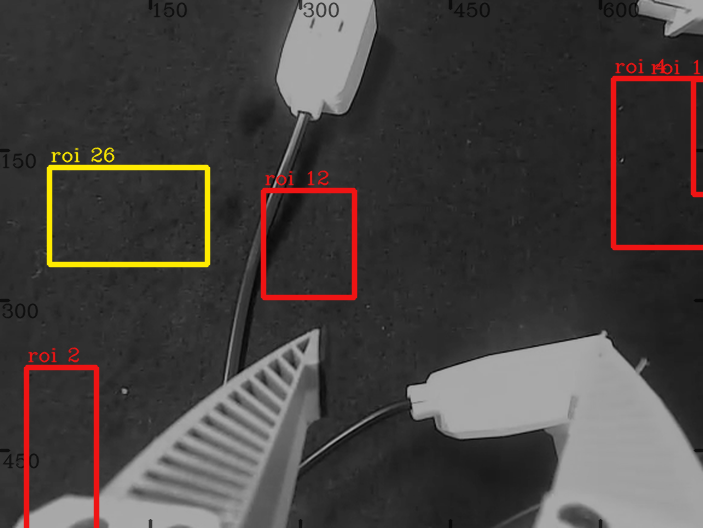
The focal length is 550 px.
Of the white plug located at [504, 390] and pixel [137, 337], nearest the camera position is the white plug located at [504, 390].
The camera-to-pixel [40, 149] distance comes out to 226 mm.
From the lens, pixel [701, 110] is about 200 mm away.
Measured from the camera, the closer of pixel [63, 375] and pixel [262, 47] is pixel [63, 375].
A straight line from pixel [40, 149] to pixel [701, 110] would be 258 mm long.
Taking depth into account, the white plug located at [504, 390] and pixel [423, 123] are 107 mm apart.
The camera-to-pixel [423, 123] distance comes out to 210 mm.
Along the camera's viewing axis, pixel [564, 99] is 207 mm out.
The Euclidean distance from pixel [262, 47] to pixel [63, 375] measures 149 mm.
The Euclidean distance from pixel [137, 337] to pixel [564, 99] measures 180 mm.
